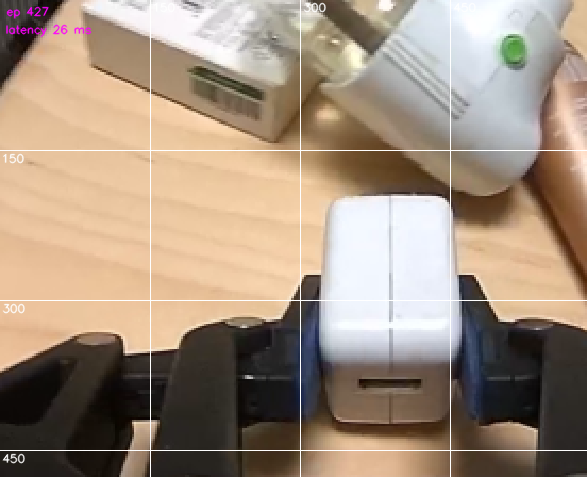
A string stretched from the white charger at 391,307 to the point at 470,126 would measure 6.4 cm.
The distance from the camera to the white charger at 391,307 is 12.5 cm.
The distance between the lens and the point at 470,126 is 16.7 cm.
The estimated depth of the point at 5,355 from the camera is 16.2 cm.
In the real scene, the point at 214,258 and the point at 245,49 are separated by 6.3 cm, point to point.
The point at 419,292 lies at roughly 12.6 cm from the camera.
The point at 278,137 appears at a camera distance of 21.3 cm.
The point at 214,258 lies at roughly 18.6 cm from the camera.
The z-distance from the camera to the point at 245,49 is 19.8 cm.
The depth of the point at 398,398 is 13.4 cm.
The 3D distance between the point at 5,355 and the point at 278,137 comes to 10.6 cm.
